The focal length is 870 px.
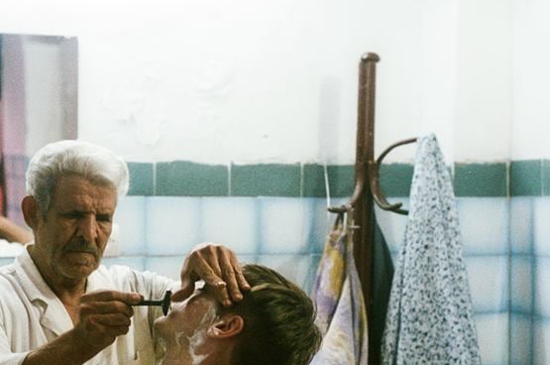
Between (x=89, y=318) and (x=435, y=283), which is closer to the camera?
(x=89, y=318)

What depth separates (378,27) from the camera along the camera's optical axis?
275cm

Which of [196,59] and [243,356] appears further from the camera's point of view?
[196,59]

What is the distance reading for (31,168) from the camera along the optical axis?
6.71 feet

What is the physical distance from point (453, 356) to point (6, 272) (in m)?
1.19

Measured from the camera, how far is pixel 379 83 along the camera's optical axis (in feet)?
8.99

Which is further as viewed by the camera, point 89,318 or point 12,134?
point 12,134

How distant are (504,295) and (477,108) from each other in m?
0.59

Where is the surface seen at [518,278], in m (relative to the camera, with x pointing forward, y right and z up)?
(2.68, 0.76, -0.30)

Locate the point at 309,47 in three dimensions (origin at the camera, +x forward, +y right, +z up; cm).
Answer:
(268, 11, 41)

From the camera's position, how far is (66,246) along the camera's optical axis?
1990 mm

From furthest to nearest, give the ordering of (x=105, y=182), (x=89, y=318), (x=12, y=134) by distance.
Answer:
(x=12, y=134), (x=105, y=182), (x=89, y=318)

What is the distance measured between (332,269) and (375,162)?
1.18 ft

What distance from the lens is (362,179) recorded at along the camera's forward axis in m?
2.57

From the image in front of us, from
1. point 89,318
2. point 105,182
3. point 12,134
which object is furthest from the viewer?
point 12,134

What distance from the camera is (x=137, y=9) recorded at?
8.27ft

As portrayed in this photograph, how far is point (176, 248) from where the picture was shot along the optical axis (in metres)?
2.52

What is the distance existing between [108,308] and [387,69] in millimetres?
1446

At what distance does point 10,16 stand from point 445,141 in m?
1.32

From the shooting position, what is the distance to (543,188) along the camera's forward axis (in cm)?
257

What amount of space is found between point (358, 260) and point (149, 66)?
0.83m

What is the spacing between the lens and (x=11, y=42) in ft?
7.94

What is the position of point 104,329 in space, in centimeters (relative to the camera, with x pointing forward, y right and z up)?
(161, -32, -27)
